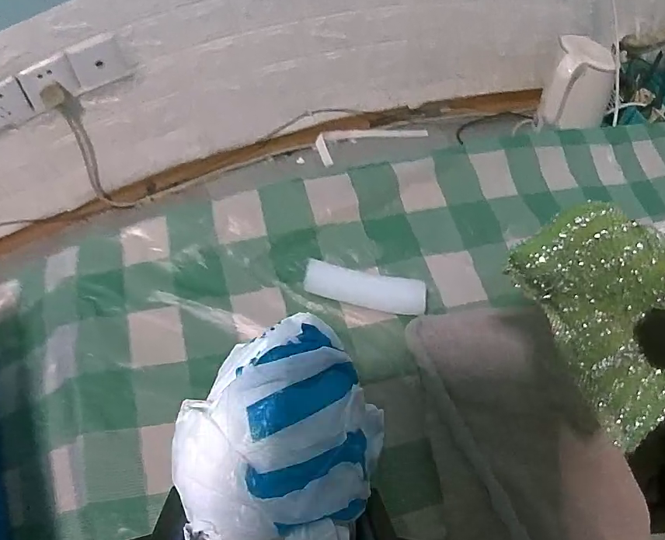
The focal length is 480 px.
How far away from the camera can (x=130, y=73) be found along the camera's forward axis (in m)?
0.676

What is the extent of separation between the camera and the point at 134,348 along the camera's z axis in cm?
23.9

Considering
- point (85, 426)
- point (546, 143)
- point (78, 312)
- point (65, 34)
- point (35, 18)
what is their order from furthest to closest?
point (65, 34)
point (35, 18)
point (546, 143)
point (78, 312)
point (85, 426)

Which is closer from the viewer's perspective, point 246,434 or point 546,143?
point 246,434

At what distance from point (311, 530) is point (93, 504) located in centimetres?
16.0

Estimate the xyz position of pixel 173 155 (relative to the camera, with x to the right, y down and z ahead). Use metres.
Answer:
(-0.282, -0.222, 0.831)

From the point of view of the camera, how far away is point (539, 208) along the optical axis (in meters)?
0.317

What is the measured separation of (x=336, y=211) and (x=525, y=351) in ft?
0.453

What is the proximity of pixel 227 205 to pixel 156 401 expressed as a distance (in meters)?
0.128

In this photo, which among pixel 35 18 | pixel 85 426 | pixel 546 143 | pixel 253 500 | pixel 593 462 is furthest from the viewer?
pixel 35 18

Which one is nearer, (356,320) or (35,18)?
(356,320)

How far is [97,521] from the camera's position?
180 mm

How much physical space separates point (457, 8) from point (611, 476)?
84.7 centimetres

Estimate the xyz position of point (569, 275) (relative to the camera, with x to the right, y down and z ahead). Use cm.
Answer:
(7.5, -0.2, 13.9)

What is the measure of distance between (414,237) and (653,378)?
0.183 meters

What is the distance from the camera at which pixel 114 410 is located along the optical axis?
0.706 ft

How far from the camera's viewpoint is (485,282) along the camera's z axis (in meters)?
0.285

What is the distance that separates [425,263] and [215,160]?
0.672 meters

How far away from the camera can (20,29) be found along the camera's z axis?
1.748ft

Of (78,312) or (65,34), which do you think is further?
(65,34)

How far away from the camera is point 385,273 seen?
0.282m

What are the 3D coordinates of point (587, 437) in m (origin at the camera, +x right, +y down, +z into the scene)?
(0.122, 0.070, 0.190)

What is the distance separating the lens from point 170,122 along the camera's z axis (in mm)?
776
